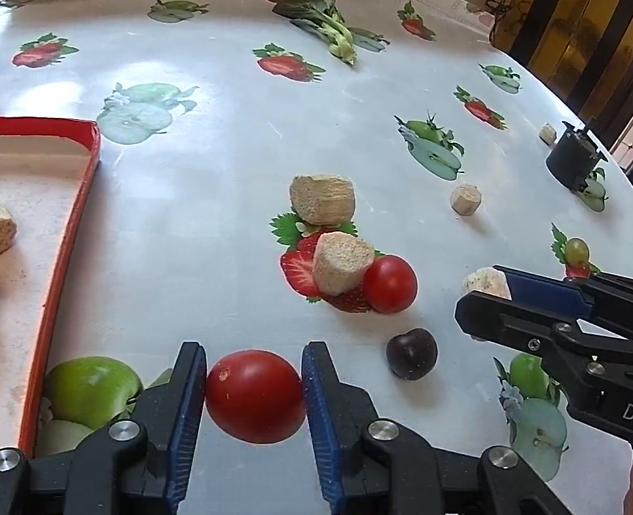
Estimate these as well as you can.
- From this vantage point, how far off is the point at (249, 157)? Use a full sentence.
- The point at (249, 157) appears at a camera distance of 28.8 cm.
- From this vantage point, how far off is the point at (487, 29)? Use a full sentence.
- The depth of the point at (487, 29) is 69.3 cm.
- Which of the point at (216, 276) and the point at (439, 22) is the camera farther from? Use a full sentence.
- Between the point at (216, 276) and the point at (439, 22), the object deeper in the scene is the point at (439, 22).
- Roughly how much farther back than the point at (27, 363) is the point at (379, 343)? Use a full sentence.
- How much farther the point at (379, 343) is than the point at (27, 363) from the camera: 7.2 cm.
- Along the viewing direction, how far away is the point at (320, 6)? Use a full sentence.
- The z-distance from the camera to the point at (320, 6) is 48.2 cm.
